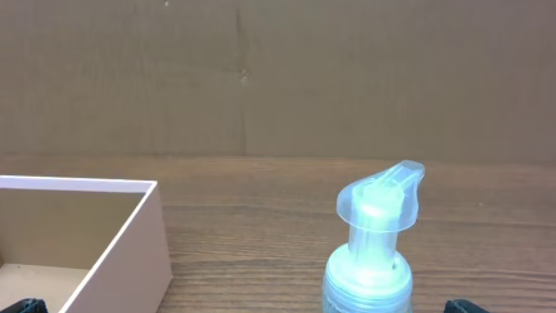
please estimate depth for pixel x=332, y=206
Give it in inches. Reply in plain English. -> In camera coordinates, pixel x=332, y=206 has a depth of 19.8 inches.
Where along the depth axis is pixel x=73, y=269, counting from the camera? Give it in inches. Reply in plain English. -> From the viewpoint of this photo, pixel x=73, y=269 is 15.3 inches away.
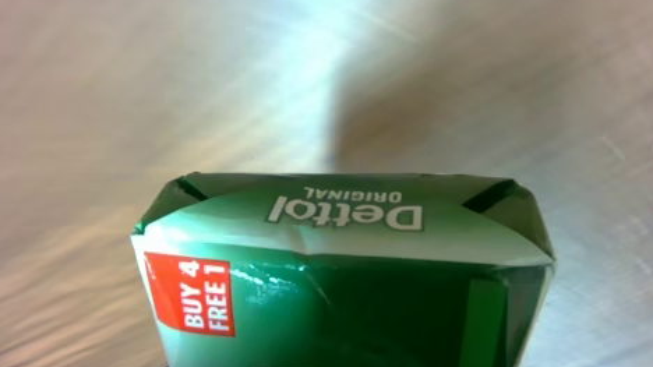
please estimate depth for pixel x=20, y=31
Give it in inches. Reply in plain English. -> In camera coordinates, pixel x=20, y=31 has a depth of 6.8 inches.
Where along the depth axis is pixel x=621, y=332, counting from the camera? Give it in inches. Reply in plain English. -> From the viewpoint of this photo, pixel x=621, y=332 is 7.1 inches away.
